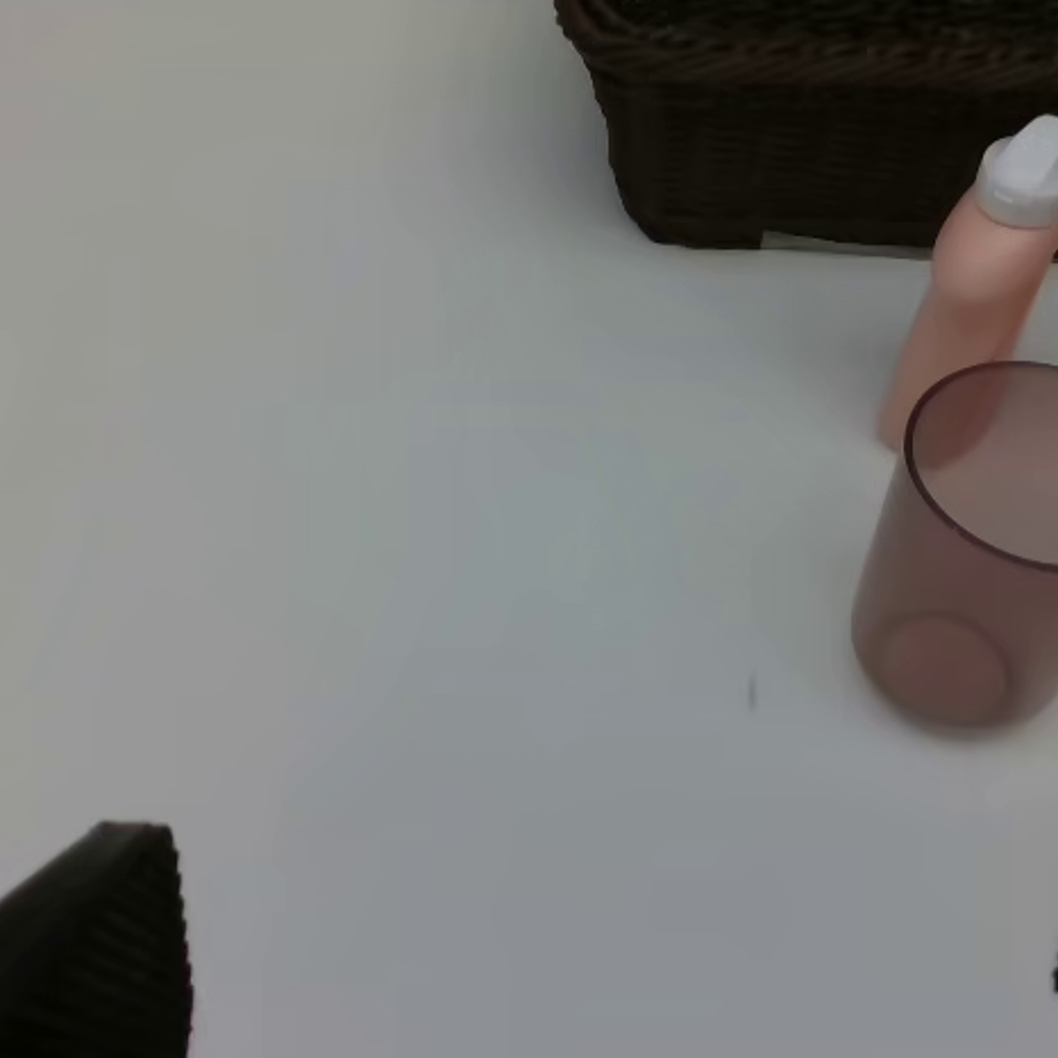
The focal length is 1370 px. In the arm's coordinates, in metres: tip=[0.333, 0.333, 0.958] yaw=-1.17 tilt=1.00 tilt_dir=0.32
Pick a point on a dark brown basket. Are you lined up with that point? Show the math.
Dark brown basket: pixel (811, 103)
Where the gripper would land if lowered vertically: below the picture
Gap right in the picture ≈ 0.095 m
Gap up in the picture ≈ 0.326 m
Picture right, in the arm's axes = (cos(yaw), sin(yaw)) = (cos(-1.17), sin(-1.17)) = (0.390, -0.921)
Picture up, in the arm's axes = (-sin(yaw), cos(yaw)) = (0.921, 0.390)
Move = gap right × picture right + gap up × picture up = 0.095 × (0.390, -0.921) + 0.326 × (0.921, 0.390) = (0.337, 0.040) m
Goal = tip + move = (0.333, 0.333) + (0.337, 0.040) = (0.670, 0.373) m
Distance to move = √(0.337² + 0.040²) = 0.339 m
Lined up (within 0.02 m)? 0.339 ≥ 0.02, so no
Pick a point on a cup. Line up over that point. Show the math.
Cup: pixel (1034, 500)
Where the gripper would land if lowered vertically: below the picture
Gap right in the picture ≈ 0.142 m
Gap up in the picture ≈ 0.172 m
Picture right, in the arm's axes = (cos(yaw), sin(yaw)) = (cos(-1.17), sin(-1.17)) = (0.390, -0.921)
Picture up, in the arm's axes = (-sin(yaw), cos(yaw)) = (0.921, 0.390)
Move = gap right × picture right + gap up × picture up = 0.142 × (0.390, -0.921) + 0.172 × (0.921, 0.390) = (0.214, -0.064) m
Goal = tip + move = (0.333, 0.333) + (0.214, -0.064) = (0.547, 0.269) m
Distance to move = √(0.214² + (-0.064)²) = 0.223 m
Lined up before moving (within 0.02 m)? 0.223 ≥ 0.02, so no
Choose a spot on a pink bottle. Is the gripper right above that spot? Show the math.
Pink bottle: pixel (1002, 234)
Where the gripper would land if lowered vertically: below the picture
Gap right in the picture ≈ 0.138 m
Gap up in the picture ≈ 0.249 m
Picture right, in the arm's axes = (cos(yaw), sin(yaw)) = (cos(-1.17), sin(-1.17)) = (0.390, -0.921)
Picture up, in the arm's axes = (-sin(yaw), cos(yaw)) = (0.921, 0.390)
Move = gap right × picture right + gap up × picture up = 0.138 × (0.390, -0.921) + 0.249 × (0.921, 0.390) = (0.283, -0.030) m
Goal = tip + move = (0.333, 0.333) + (0.283, -0.030) = (0.616, 0.303) m
Distance to move = √(0.283² + (-0.030)²) = 0.285 m
Lined up (within 0.02 m)? 0.285 ≥ 0.02, so no
